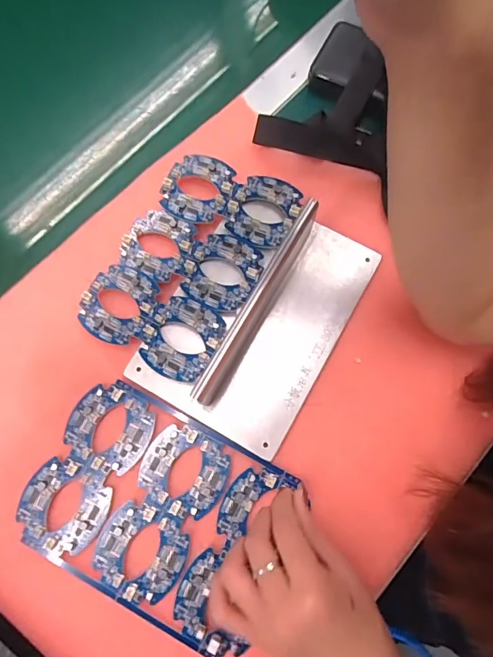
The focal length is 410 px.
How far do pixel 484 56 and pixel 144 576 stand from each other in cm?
37.7

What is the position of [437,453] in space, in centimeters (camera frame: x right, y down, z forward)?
(15.4, 10.1, 33.5)

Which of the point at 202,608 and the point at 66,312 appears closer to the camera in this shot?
the point at 202,608

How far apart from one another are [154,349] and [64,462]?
115mm

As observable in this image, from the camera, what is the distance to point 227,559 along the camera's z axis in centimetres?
27.3

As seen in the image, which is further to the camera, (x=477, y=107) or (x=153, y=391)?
(x=153, y=391)

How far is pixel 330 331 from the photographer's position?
1.154 ft

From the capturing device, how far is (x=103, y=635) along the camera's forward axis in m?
0.305

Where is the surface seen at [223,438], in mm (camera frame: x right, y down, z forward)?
(-19, 89, 335)

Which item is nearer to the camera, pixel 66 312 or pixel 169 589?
pixel 169 589

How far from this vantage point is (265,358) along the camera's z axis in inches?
13.70

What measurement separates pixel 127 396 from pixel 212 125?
26.8cm

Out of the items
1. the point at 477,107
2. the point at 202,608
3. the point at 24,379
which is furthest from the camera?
the point at 24,379

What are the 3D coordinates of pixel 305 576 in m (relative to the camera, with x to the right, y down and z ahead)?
(0.036, 0.151, 0.252)

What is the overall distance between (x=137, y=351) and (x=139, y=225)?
11.7 cm

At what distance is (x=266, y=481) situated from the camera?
327 mm

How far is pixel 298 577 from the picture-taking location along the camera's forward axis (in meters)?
0.252

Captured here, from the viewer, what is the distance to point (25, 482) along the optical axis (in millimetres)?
331

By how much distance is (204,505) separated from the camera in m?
0.325

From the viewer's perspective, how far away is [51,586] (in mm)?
310

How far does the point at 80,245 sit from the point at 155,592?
0.962 feet

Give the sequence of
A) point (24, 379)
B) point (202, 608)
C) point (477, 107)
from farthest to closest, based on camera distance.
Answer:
1. point (24, 379)
2. point (202, 608)
3. point (477, 107)
